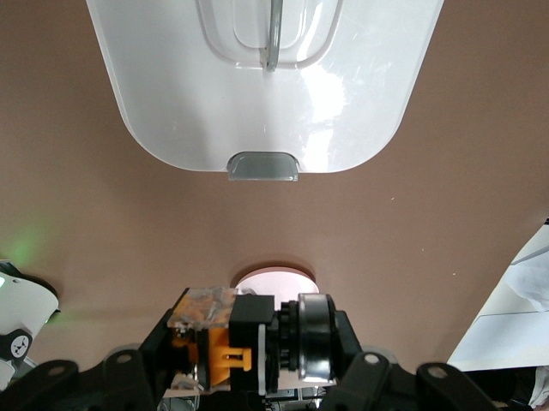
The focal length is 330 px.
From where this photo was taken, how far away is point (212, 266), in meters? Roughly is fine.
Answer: Approximately 0.65 meters.
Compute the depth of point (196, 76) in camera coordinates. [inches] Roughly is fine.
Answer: Approximately 10 inches.
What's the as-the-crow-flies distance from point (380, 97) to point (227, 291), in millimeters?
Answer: Approximately 202 millimeters.
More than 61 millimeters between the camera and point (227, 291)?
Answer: Yes.
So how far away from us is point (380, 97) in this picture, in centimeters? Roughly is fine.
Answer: Approximately 27 centimeters.
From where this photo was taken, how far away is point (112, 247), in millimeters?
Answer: Approximately 595 millimeters.
